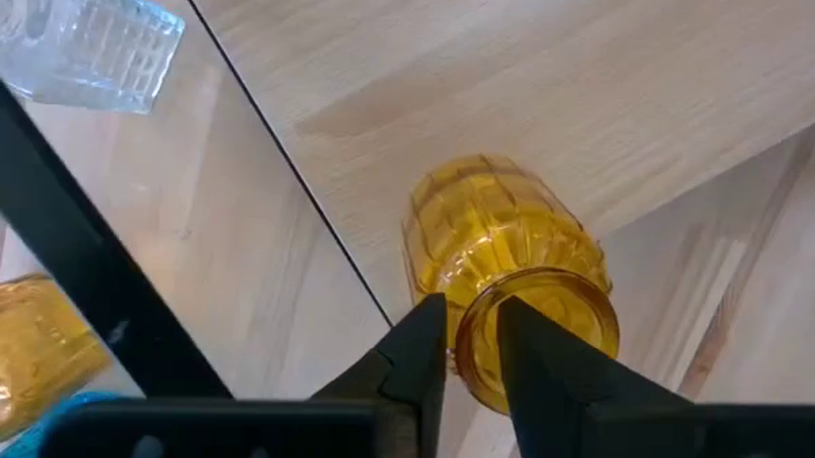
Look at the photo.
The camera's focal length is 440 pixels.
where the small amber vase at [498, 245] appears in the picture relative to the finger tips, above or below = above
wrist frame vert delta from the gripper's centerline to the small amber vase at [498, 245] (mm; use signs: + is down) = -18
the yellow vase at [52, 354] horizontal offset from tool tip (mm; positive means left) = 179
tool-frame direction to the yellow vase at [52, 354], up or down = down
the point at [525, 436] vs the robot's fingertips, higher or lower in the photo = lower
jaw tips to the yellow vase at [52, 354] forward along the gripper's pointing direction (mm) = 64
